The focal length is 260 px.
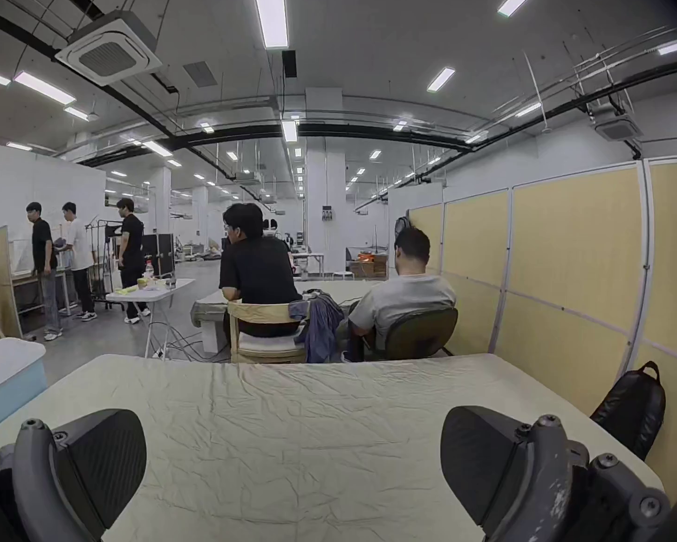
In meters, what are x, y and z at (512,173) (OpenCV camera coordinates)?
(4.633, -2.533, 5.774)

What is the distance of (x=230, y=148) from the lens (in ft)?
22.284

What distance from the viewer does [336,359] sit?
158.6 centimetres

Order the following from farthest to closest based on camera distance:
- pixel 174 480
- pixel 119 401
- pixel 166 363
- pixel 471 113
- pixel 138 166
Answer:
pixel 471 113 > pixel 138 166 > pixel 166 363 > pixel 119 401 > pixel 174 480

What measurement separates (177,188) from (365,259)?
19.694ft

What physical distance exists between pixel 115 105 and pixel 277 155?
4.841 meters

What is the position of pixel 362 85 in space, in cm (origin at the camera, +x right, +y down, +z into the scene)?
(80.6, -491.0, 598.2)

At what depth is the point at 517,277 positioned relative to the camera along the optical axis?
1.429 meters

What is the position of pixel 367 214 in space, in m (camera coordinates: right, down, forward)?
(0.863, -1.613, 7.498)

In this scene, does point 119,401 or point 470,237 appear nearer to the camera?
point 119,401

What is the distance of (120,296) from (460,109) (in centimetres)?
899.4

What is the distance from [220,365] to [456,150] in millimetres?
7719

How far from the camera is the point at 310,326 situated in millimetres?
1249

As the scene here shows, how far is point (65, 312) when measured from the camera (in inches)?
100.26

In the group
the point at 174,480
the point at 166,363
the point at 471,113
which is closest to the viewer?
the point at 174,480

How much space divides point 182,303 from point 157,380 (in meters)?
3.567

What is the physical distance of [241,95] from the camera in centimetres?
582.3

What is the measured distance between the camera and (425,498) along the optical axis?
1.370 ft

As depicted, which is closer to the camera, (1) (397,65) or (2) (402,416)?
(2) (402,416)

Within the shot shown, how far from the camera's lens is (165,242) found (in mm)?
5796

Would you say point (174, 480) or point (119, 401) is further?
point (119, 401)

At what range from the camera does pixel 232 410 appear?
0.706 m

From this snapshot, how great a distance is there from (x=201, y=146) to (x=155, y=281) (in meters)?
6.606
